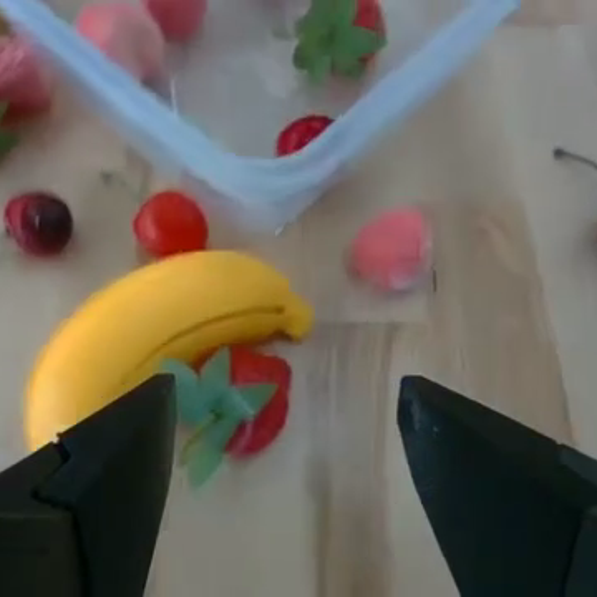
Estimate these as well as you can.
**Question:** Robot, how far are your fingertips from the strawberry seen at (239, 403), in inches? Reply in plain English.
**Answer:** Straight-line range from the fingertips to the strawberry seen at (239, 403): 1.7 in.

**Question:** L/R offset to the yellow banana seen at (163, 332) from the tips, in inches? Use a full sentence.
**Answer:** The sideways correction needed to align the end effector with the yellow banana seen at (163, 332) is 1.3 in to the left.

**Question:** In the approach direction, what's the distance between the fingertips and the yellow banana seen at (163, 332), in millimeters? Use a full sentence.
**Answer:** Looking down the gripper's axis, the fingertips are behind the yellow banana seen at (163, 332) by 49 mm.

